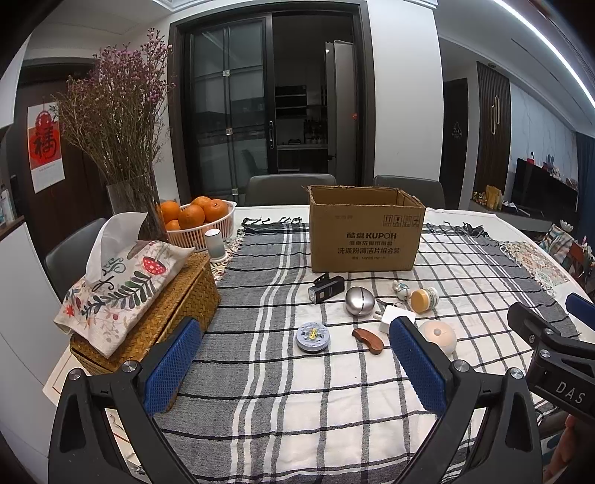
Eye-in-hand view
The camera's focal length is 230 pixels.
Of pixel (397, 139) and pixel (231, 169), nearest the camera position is pixel (397, 139).
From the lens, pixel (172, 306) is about 0.26 m away.
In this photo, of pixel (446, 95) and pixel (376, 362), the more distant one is pixel (446, 95).
